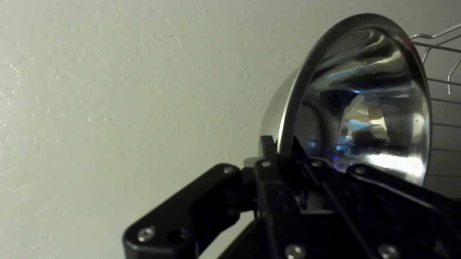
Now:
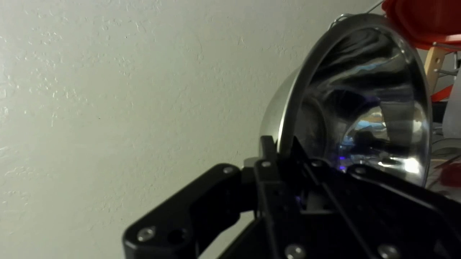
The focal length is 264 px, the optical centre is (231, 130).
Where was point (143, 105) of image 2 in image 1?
[187, 128]
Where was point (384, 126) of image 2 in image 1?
moved
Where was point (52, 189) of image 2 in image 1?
[89, 228]
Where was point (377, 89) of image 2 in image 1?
moved
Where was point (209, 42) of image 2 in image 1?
[254, 58]
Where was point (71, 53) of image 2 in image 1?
[107, 71]
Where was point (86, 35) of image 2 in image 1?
[125, 51]
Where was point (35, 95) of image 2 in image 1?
[68, 120]
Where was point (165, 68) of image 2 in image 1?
[209, 87]
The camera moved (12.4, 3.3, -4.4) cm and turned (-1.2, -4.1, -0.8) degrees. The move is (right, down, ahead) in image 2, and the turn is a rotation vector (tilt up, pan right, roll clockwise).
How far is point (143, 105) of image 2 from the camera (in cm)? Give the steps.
Same point in image 1: (187, 128)
Lens distortion: small
With the camera's turn undone = (187, 128) rotated by (1.2, 4.1, 0.8) degrees = (206, 122)
Parallax in x = 206 − 143 = 63 px
Pixels from centre = 206 − 231 = -25 px
Depth = (focal length × move right − pixels from centre × move ahead) / parallax = (264 × 12.4 − (-25) × (-4.4)) / 63 = (3273.6 − 110) / 63 = 3163.6 / 63 = 50.2 cm
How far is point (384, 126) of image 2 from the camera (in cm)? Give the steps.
Same point in image 1: it moved, so can't triangulate
Estimated depth ≈ 23.3 cm
